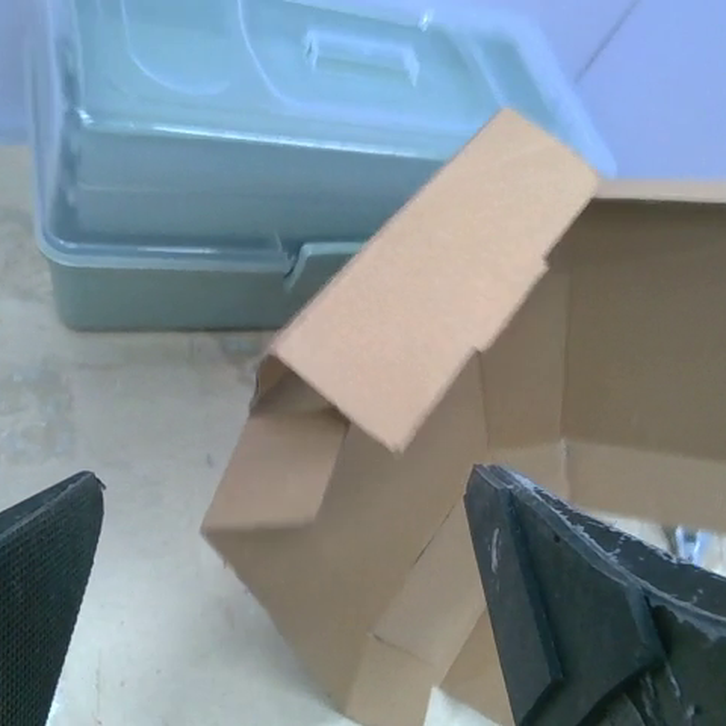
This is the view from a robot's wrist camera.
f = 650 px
- lateral correction for the cardboard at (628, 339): right
- fingers to the cardboard forward along the gripper's axis: 22 cm
